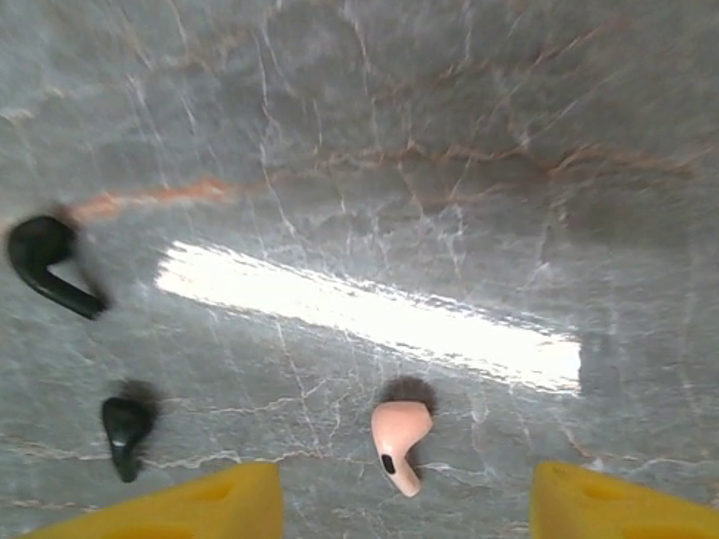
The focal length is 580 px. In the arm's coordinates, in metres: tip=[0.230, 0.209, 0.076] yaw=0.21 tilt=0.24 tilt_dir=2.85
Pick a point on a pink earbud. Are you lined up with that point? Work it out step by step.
Pink earbud: at (402, 423)
Spot straight below the gripper: (454, 328)
Error right in the picture ≈ -0.012 m
Error up in the picture ≈ -0.025 m
Picture right, in the arm's axes = (cos(yaw), sin(yaw)) = (cos(0.21), sin(0.21)) = (0.978, 0.208)
Picture up, in the arm's axes = (-sin(yaw), cos(yaw)) = (-0.208, 0.978)
Move = error right * picture right + error up * picture up = -0.012 * (0.978, 0.208) + (-0.025) * (-0.208, 0.978) = (-0.007, -0.027) m
Target = tip + move = (0.230, 0.209) + (-0.007, -0.027) = (0.223, 0.182) m
Distance to move = sqrt((-0.007)^2 + (-0.027)^2) = 0.028 m
Lined up (within 0.02 m)? 0.028 >= 0.02, so no
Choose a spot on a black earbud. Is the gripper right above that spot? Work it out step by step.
Black earbud: at (41, 242)
Spot straight below the gripper: (454, 328)
Error right in the picture ≈ -0.111 m
Error up in the picture ≈ 0.020 m
Picture right, in the arm's axes = (cos(yaw), sin(yaw)) = (cos(0.21), sin(0.21)) = (0.978, 0.208)
Picture up, in the arm's axes = (-sin(yaw), cos(yaw)) = (-0.208, 0.978)
Move = error right * picture right + error up * picture up = -0.111 * (0.978, 0.208) + 0.020 * (-0.208, 0.978) = (-0.113, -0.004) m
Target = tip + move = (0.230, 0.209) + (-0.113, -0.004) = (0.117, 0.205) m
Distance to move = sqrt((-0.113)^2 + (-0.004)^2) = 0.113 m
Lined up (within 0.02 m)? 0.113 >= 0.02, so no
